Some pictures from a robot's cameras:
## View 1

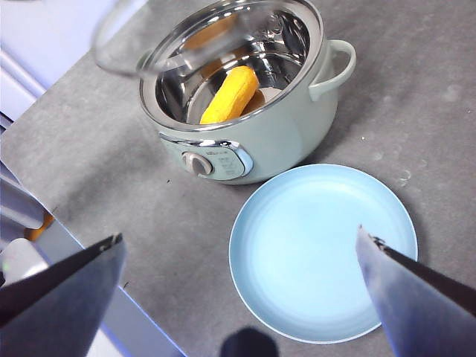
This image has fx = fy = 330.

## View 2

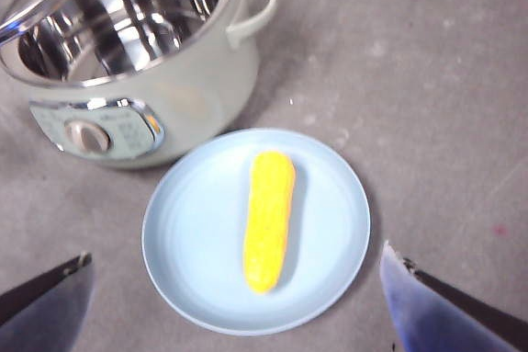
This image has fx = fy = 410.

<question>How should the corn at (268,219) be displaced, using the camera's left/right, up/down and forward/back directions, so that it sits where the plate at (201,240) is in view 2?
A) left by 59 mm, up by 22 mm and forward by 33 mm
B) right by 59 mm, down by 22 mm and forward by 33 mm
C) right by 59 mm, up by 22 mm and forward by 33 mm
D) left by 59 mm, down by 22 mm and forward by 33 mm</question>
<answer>D</answer>
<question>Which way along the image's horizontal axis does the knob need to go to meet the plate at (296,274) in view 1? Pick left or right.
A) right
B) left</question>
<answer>A</answer>
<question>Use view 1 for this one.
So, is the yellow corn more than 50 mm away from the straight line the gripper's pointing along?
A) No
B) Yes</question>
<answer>A</answer>
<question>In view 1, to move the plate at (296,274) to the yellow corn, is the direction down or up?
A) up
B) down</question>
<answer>A</answer>
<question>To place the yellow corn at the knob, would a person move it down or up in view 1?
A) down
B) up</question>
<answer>A</answer>
